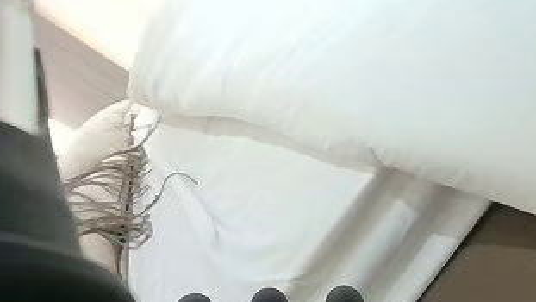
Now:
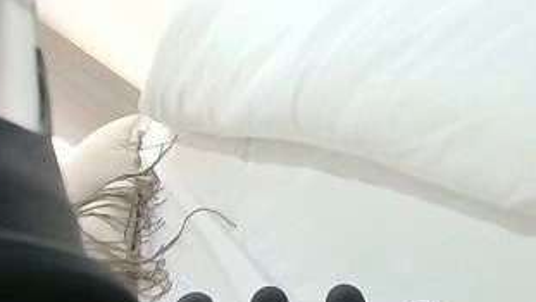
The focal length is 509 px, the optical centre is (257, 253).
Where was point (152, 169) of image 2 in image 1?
[141, 146]
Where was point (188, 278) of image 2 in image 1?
[166, 229]
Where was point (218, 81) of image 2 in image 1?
[181, 73]
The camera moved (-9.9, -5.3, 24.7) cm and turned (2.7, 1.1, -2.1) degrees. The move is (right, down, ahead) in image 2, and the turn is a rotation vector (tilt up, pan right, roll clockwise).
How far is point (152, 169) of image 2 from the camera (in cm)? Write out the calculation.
Match in image 1: (141, 146)
Lens distortion: small
With the camera's turn undone = (141, 146) rotated by (-2.7, -1.1, 2.1) degrees = (135, 166)
Shift in x = 135 - 152 = -17 px
Pixels from centre = 135 - 257 = -122 px
Depth = (focal length · move right - pixels from centre · move ahead) / shift = (509 · (-9.9) - (-122) · 24.7) / (-17) = (-5039.1 - (-3013.4)) / (-17) = -2025.7 / (-17) = 119.2 cm
